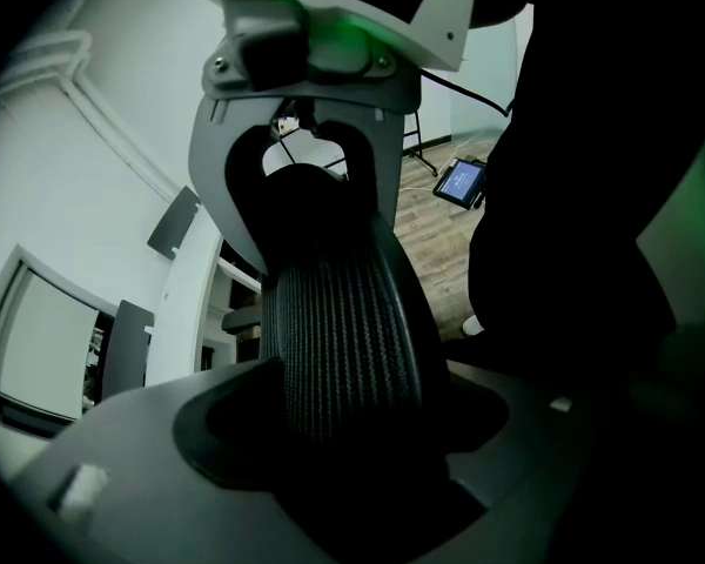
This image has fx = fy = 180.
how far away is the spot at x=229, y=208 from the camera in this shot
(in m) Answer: 0.078
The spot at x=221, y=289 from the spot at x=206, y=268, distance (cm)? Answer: 86.0
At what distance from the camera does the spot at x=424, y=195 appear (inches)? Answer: 58.7
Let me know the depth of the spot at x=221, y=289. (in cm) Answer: 146.5
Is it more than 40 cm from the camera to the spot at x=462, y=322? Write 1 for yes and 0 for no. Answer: 1
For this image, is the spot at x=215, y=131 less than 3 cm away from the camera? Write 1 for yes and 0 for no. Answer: 0
